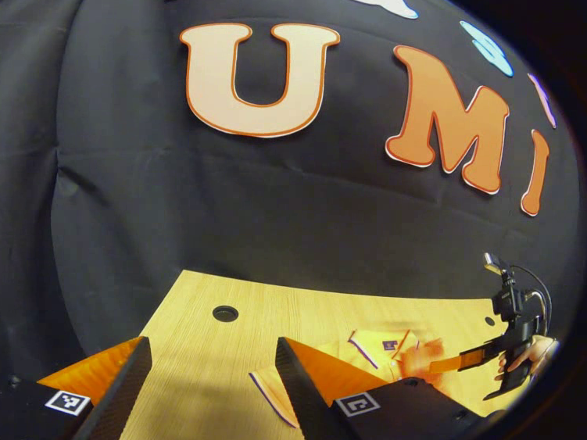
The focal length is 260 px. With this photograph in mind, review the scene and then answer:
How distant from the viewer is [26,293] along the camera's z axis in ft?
0.900

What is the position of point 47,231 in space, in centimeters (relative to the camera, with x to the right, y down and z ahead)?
(-53.1, 2.0, 35.0)

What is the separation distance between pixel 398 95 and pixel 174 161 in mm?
513

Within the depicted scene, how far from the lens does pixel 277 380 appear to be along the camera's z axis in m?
0.344

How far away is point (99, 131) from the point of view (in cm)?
38.5

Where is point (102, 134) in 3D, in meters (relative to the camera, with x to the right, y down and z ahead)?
(-0.387, -0.225, 0.390)

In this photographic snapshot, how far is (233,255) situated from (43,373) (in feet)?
2.162

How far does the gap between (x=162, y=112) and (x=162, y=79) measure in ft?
0.309

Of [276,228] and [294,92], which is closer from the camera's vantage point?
[294,92]

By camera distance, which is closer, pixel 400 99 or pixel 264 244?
pixel 400 99

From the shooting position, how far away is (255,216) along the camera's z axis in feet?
1.793

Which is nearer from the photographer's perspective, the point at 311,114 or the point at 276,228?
the point at 311,114

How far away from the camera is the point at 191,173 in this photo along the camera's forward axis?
0.505 m

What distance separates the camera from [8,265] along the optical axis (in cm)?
23.2

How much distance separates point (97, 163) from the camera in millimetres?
403

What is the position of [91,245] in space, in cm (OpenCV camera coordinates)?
(-46.3, 6.2, 43.8)

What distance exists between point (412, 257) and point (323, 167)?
0.322 metres

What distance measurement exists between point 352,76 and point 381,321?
0.599 metres

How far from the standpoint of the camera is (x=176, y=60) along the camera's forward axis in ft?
1.326

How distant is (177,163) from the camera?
0.491 meters

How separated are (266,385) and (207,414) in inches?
4.47
